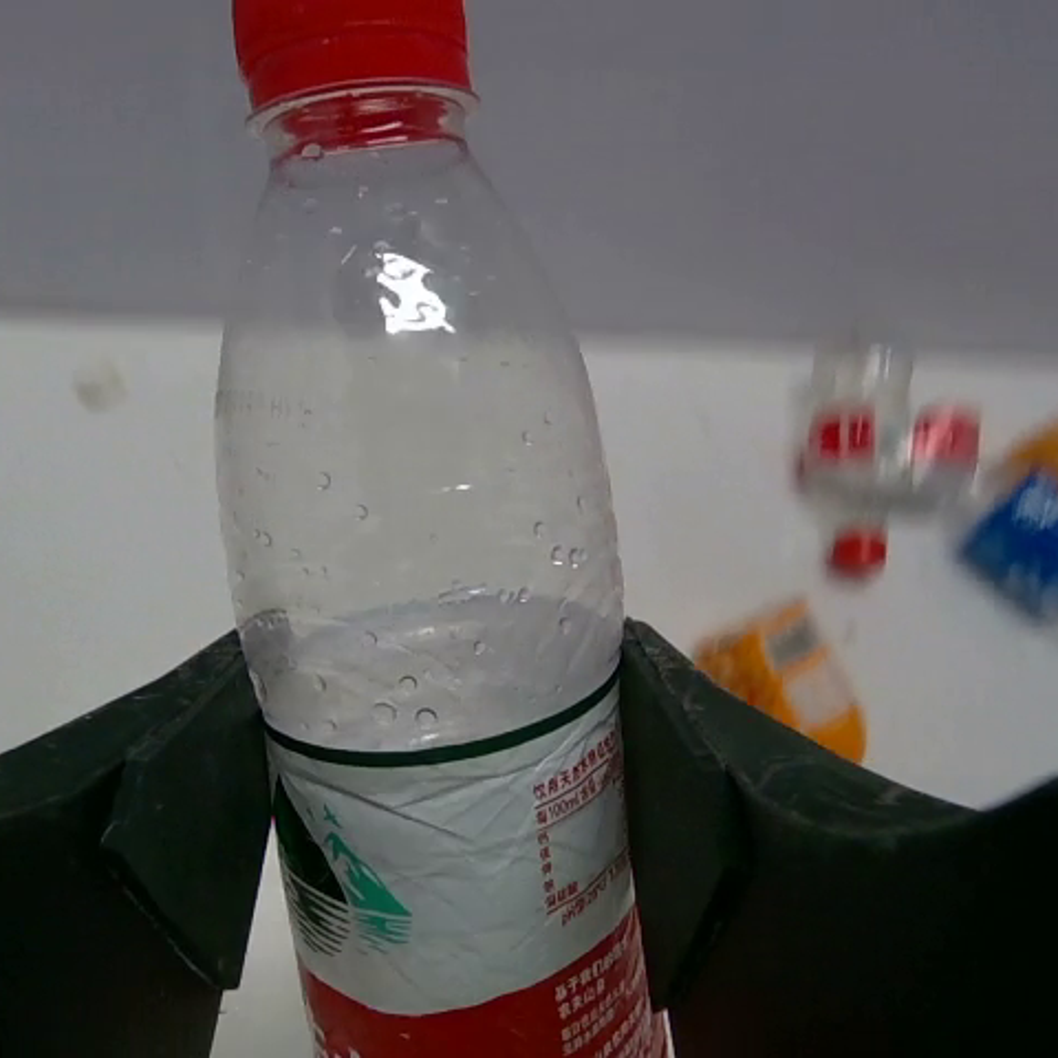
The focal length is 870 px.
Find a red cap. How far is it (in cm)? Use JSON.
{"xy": [296, 45], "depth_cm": 10.3}
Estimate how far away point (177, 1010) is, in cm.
9.3
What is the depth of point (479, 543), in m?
0.109
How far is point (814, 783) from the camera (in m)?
0.078
